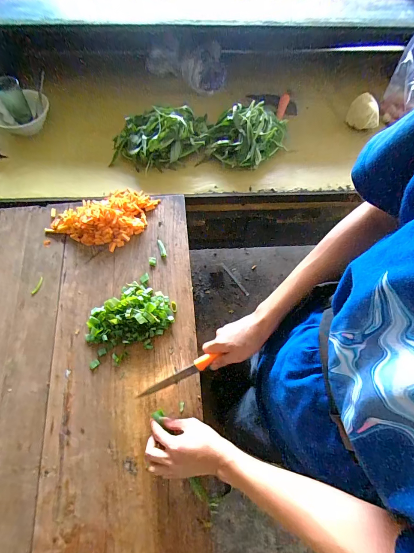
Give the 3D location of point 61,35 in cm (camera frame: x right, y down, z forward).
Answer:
(-36.9, -61.1, 71.9)

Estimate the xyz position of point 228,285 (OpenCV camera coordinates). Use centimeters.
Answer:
(10.7, 4.4, 142.8)

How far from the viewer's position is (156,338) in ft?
1.81

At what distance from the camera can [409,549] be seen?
223 mm

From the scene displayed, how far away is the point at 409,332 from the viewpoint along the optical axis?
0.680 ft

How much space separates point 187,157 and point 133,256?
31.6 cm

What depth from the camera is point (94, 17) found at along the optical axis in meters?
0.84

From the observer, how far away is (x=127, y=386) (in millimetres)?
522

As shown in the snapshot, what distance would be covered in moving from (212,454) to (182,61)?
38.20 inches

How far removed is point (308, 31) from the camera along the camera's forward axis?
0.82m

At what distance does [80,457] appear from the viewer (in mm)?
480

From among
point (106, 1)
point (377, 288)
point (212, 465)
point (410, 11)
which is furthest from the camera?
point (410, 11)

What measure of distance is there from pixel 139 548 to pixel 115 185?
720 millimetres

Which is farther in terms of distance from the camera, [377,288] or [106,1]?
[106,1]

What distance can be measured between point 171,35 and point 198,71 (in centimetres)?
15.8

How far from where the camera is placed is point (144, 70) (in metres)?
0.84

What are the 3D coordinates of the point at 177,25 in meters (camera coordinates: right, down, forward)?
(-0.075, -0.626, 0.708)

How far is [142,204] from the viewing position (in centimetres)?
66.9

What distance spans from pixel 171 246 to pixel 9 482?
504mm

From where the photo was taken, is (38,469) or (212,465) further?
(38,469)

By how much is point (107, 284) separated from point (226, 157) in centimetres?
43.5

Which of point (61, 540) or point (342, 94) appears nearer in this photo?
point (61, 540)

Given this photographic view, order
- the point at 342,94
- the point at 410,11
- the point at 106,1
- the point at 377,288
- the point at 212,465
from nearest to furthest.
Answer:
the point at 377,288 < the point at 212,465 < the point at 106,1 < the point at 410,11 < the point at 342,94
